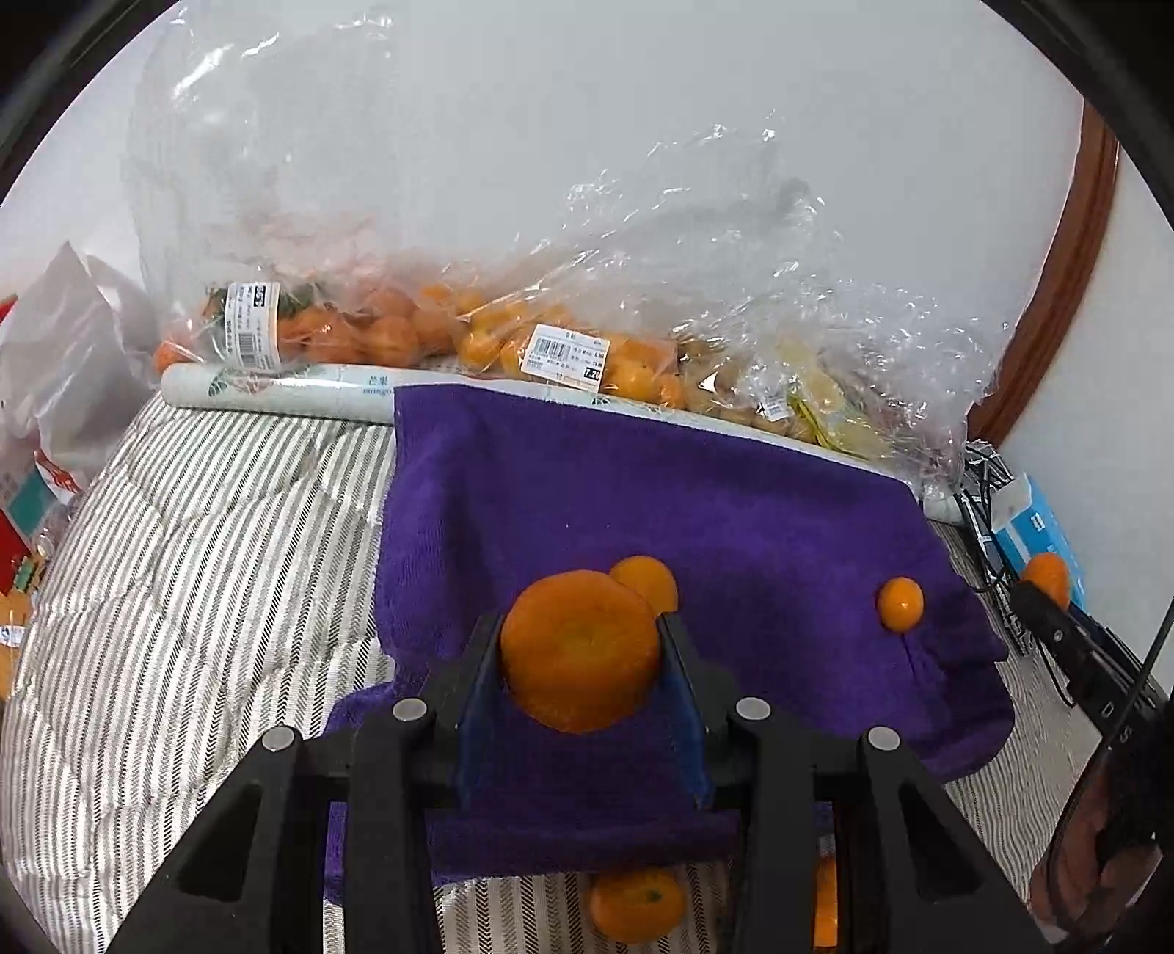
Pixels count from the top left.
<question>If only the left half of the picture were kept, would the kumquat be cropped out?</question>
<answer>yes</answer>
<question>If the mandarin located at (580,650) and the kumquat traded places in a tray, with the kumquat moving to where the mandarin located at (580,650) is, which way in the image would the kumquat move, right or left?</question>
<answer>left</answer>
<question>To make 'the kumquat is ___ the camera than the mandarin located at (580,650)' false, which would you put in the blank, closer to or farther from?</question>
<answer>closer to</answer>
